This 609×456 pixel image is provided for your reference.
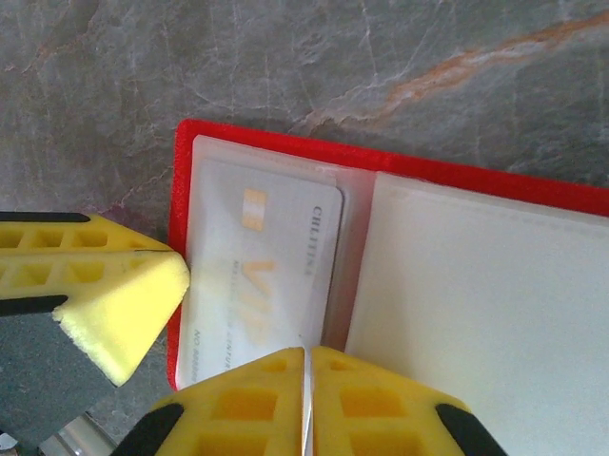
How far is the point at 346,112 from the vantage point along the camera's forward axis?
9.5cm

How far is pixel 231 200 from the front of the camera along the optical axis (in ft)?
0.36

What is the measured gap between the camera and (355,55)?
92 mm

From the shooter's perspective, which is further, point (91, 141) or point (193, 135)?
point (91, 141)

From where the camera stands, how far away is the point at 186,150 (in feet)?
0.40

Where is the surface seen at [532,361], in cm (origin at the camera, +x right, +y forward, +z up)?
(4.2, 6.9, -2.6)

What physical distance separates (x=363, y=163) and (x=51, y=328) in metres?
0.09

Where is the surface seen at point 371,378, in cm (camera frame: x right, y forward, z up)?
(1.2, 7.3, -3.0)

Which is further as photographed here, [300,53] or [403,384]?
[300,53]

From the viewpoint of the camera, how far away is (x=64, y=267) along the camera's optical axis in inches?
4.15

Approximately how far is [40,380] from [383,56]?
12.2 cm

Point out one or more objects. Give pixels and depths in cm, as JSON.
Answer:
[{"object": "pale grey credit card", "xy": [257, 256], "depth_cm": 10.6}, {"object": "red card holder", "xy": [181, 152], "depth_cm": 12.5}]

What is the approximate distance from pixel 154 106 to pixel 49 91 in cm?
8.9

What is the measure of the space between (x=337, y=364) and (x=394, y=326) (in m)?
0.02

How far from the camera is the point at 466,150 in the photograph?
0.262 feet

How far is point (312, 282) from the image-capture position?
0.314ft

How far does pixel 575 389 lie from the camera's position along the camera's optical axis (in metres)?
0.07

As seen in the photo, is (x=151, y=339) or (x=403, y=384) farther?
(x=151, y=339)
